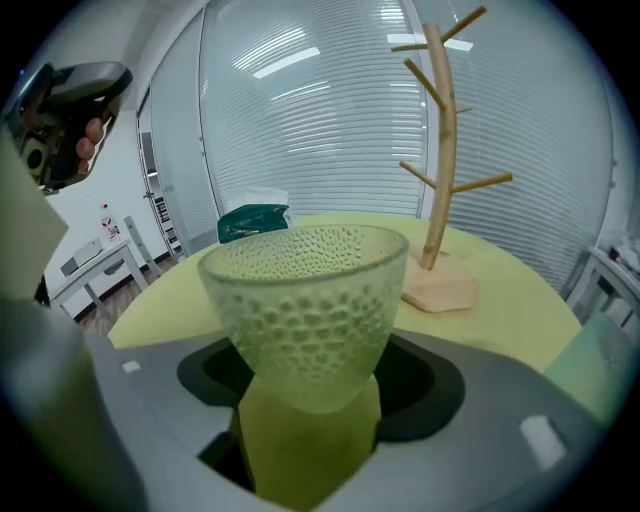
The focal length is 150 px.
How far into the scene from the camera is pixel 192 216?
3.333 feet

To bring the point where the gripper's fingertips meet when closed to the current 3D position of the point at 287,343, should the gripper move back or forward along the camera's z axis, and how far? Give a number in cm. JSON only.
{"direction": "back", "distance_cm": 5.7}

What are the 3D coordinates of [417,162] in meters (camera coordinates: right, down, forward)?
(0.313, -0.293, 0.394)

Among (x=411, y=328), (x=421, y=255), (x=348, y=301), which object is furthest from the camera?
(x=421, y=255)

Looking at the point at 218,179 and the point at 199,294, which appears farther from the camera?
the point at 218,179

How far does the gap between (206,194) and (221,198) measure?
0.158 m

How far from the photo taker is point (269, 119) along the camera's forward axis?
1.546 feet

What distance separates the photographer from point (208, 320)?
14.9cm

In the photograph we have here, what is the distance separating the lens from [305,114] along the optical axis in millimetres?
428

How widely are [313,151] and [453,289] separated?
0.573 metres

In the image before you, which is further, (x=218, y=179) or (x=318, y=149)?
(x=218, y=179)

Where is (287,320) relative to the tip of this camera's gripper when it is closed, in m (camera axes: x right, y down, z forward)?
(-0.004, -0.030, -0.058)

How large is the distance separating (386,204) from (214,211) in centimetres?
98.0

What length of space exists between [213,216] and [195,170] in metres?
0.342

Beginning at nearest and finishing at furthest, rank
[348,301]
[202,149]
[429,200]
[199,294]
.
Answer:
[348,301] → [199,294] → [429,200] → [202,149]

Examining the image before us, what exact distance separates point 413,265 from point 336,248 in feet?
0.540

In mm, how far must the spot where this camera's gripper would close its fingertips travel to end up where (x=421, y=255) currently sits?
211

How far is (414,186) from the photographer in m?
0.435

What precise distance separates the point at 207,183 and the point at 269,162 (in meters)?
0.518

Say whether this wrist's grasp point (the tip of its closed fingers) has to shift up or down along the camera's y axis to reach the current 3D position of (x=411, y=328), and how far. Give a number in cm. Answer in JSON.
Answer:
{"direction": "down", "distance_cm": 2.1}

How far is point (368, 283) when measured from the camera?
5.1cm

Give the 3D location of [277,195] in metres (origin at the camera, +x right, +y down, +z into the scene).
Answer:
(-0.097, -0.132, 0.324)

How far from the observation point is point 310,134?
46.2cm

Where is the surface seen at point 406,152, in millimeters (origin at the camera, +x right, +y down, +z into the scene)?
(276, -323, 392)

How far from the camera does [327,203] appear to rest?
576mm

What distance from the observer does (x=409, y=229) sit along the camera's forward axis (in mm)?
337

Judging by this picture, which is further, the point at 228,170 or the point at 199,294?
the point at 228,170
